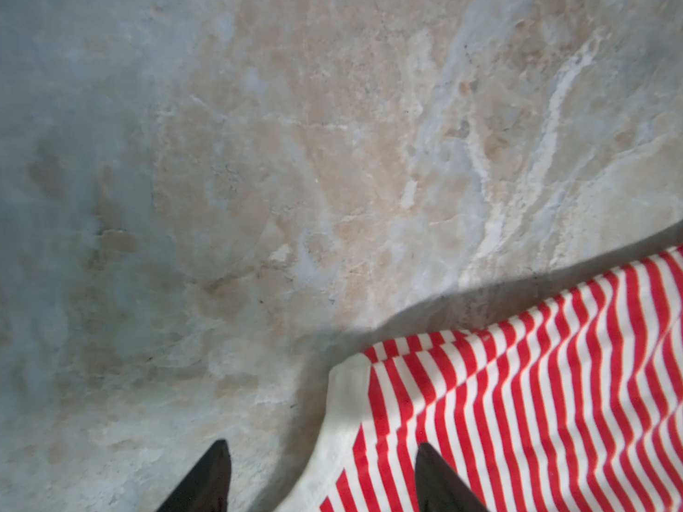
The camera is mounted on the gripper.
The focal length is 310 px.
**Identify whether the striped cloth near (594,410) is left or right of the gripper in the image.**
Right

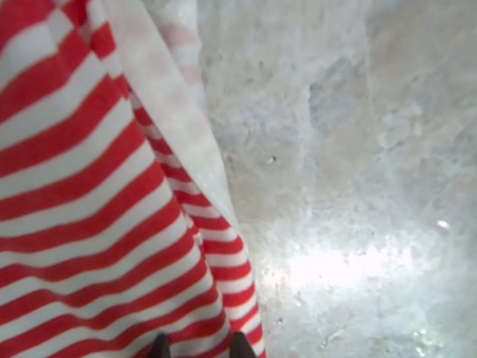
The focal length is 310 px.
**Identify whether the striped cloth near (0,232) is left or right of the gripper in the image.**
Left

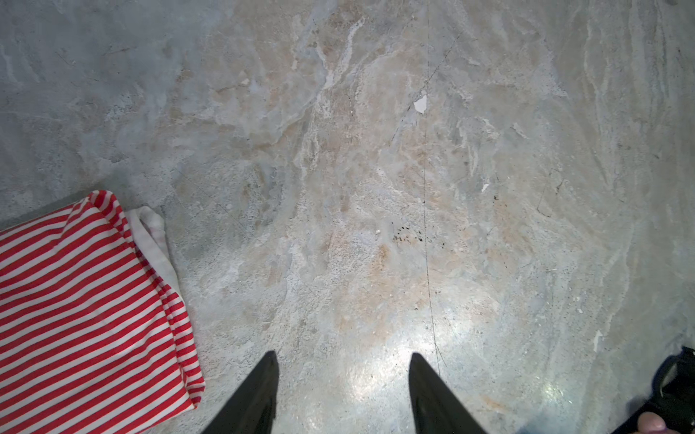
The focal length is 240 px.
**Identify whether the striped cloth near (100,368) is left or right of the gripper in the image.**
Left

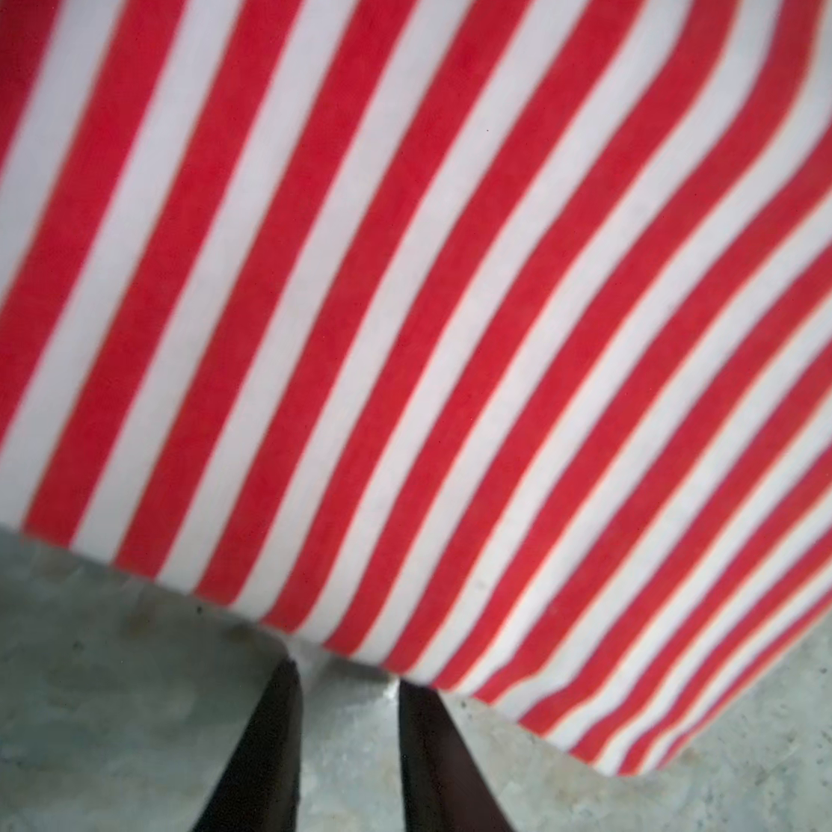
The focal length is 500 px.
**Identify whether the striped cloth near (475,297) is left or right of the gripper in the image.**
Right

